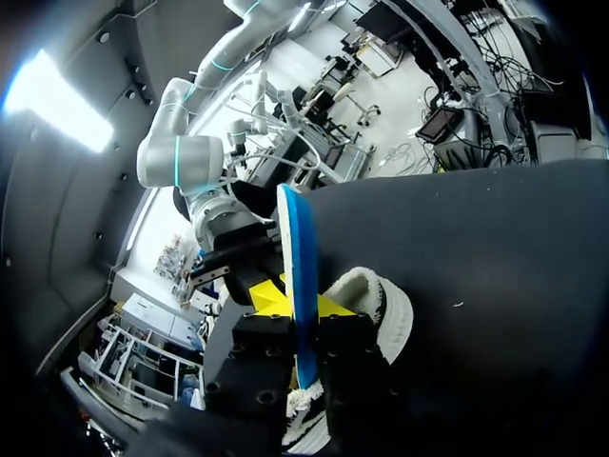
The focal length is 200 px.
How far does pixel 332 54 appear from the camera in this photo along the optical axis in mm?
4451

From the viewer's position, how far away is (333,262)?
27.0 centimetres

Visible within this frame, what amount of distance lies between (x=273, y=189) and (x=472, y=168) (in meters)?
1.17

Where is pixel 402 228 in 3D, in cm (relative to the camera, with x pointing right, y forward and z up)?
(10.3, 20.0, -0.4)

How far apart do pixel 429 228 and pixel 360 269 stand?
0.275 ft

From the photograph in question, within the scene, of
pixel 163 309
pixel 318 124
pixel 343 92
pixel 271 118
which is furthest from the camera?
pixel 163 309

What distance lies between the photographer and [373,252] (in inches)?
8.60

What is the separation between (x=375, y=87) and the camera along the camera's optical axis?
2.83 metres

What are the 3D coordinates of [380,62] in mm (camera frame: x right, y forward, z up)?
(1352, 2617, 2964)

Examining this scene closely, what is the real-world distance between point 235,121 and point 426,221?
1398 mm

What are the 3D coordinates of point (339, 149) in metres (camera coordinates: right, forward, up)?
(0.299, 1.733, 0.674)

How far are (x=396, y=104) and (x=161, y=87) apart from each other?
3.89m

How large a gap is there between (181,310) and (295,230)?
180.82 inches

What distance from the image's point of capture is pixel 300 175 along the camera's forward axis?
2295 millimetres

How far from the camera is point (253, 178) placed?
1241mm

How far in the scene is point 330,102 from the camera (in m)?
1.96

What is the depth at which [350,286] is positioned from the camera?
15.8 centimetres

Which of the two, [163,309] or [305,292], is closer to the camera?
[305,292]

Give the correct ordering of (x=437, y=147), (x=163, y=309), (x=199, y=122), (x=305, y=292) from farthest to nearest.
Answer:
(x=199, y=122)
(x=163, y=309)
(x=437, y=147)
(x=305, y=292)

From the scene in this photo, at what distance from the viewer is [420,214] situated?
0.613 ft

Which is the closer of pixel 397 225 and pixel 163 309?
pixel 397 225

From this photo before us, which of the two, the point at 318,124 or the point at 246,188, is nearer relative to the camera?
the point at 246,188

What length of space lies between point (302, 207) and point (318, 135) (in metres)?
2.02
